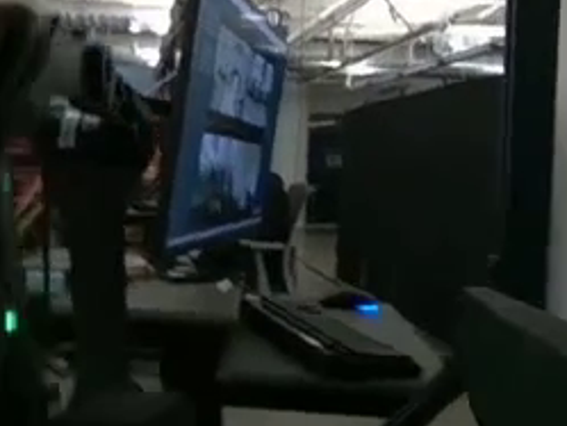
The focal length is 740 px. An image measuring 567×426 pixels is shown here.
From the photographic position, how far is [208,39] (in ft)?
3.357

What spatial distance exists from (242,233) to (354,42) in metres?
4.268

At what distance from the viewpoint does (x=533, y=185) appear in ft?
2.222

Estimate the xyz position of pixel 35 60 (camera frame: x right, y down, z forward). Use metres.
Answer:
(-0.102, -0.063, 0.290)

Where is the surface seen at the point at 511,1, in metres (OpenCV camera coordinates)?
(0.193, -0.184, 0.670)

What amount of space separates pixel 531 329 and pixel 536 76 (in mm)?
619

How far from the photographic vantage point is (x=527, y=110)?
2.205ft

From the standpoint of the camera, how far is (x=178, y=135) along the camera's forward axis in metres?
0.977

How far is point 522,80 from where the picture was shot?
670 mm

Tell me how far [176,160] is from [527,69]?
1.540ft

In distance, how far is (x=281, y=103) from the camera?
1592 millimetres

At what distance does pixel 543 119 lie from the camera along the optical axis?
2.211ft

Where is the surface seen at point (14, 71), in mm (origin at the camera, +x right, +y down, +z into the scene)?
(-107, -56, 280)

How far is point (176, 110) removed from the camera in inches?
38.38

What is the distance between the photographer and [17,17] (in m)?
0.291
